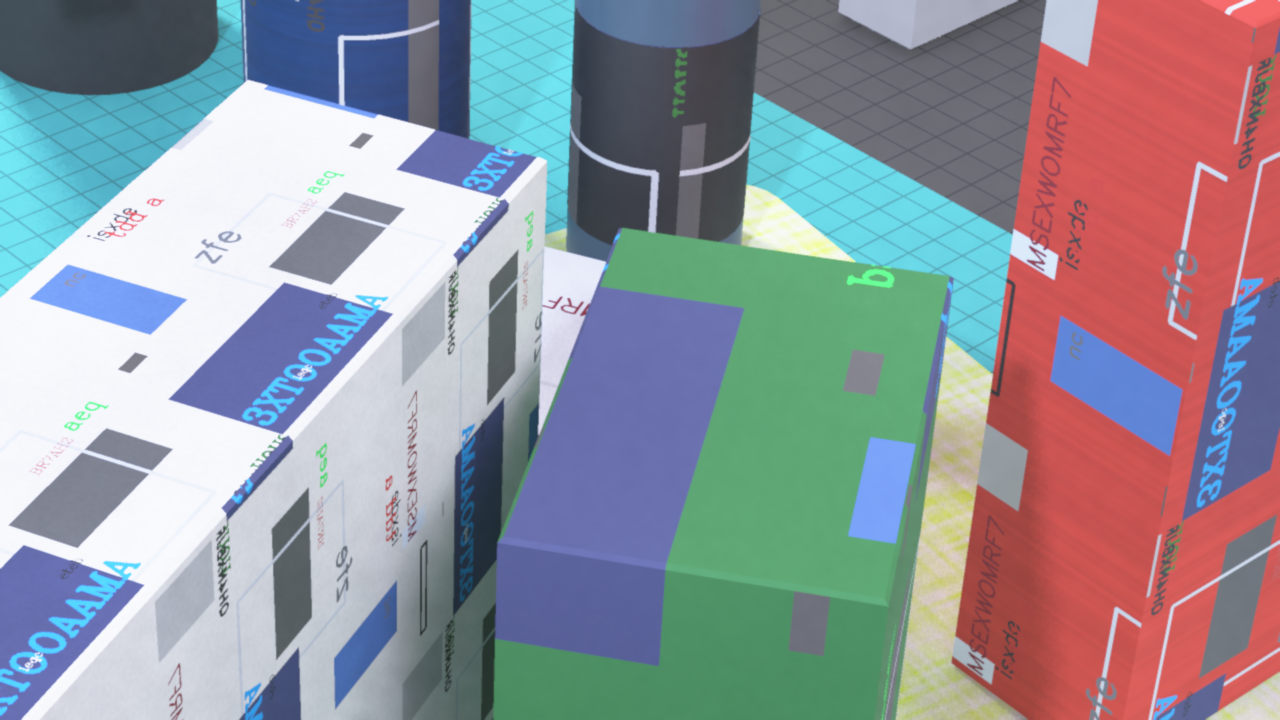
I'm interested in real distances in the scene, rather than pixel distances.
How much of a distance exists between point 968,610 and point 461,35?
0.239 meters

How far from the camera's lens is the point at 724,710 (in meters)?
0.464

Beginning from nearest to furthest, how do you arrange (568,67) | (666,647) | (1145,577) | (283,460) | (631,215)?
(283,460) → (666,647) → (1145,577) → (631,215) → (568,67)

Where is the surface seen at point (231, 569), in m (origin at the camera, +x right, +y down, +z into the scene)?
(-0.058, 0.030, 0.405)

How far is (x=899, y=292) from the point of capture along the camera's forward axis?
0.516 m

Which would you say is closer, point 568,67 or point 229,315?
point 229,315

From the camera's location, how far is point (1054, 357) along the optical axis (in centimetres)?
63.1

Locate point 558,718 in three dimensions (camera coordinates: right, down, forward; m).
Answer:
(-0.013, 0.059, 0.472)

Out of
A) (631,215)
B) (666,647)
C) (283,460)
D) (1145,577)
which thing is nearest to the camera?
(283,460)

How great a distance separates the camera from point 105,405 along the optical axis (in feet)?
1.367

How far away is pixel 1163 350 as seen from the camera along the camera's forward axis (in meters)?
0.604

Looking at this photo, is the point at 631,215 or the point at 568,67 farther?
the point at 568,67

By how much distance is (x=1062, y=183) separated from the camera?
0.610m

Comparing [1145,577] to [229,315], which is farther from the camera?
[1145,577]

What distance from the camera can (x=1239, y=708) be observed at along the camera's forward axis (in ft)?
2.270

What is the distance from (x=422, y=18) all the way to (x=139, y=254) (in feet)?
1.175

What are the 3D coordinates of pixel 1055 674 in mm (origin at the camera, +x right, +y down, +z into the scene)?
(97, 74, 670)

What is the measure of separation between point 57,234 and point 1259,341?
1.253ft

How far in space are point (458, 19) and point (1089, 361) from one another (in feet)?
0.853

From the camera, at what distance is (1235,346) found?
0.609 metres

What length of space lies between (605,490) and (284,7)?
363 millimetres

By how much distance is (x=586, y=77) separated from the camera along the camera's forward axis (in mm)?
798

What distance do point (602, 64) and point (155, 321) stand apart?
369 millimetres
